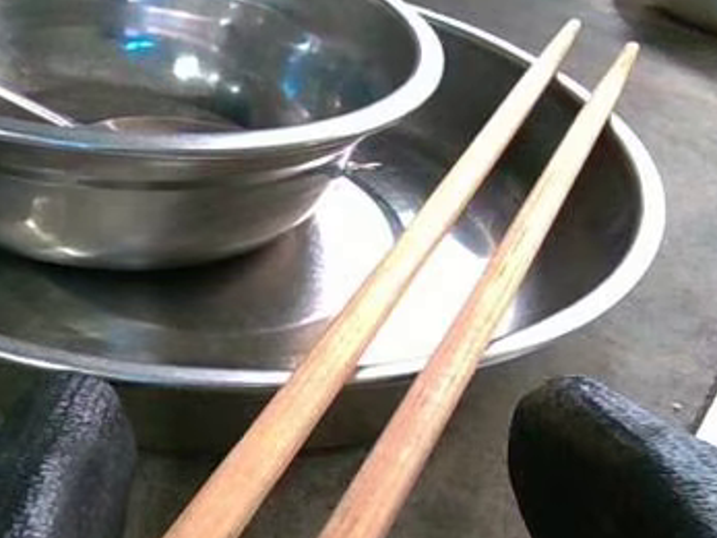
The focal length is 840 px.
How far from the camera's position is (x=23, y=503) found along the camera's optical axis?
6.6 centimetres

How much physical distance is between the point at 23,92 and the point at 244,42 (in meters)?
0.061

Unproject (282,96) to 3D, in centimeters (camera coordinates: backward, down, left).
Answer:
(-22.5, -4.5, 2.1)

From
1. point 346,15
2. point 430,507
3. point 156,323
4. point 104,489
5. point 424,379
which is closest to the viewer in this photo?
point 104,489

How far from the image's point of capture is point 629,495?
78mm

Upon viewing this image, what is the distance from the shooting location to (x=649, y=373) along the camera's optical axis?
0.625ft

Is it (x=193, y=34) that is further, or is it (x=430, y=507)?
(x=193, y=34)

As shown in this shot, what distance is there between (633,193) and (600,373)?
3.8 centimetres

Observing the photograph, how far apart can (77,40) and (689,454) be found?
0.650 ft

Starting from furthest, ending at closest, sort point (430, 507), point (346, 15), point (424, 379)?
point (346, 15), point (430, 507), point (424, 379)

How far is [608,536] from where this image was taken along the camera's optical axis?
0.081 m

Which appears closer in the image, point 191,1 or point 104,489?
point 104,489

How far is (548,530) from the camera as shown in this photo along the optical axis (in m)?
0.096

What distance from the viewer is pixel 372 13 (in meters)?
0.215

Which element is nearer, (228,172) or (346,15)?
(228,172)

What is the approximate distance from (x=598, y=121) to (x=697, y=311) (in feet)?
0.184

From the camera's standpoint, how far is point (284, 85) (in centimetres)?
22.4

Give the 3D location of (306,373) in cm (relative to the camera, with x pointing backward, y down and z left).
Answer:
(-11.0, 1.4, 0.7)

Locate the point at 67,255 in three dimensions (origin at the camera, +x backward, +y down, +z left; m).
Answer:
(-0.159, -0.003, 0.057)

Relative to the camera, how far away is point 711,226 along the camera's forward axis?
259mm

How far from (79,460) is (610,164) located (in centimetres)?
15.3

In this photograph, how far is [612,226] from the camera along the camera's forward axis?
0.181m

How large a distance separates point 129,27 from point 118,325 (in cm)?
10.2
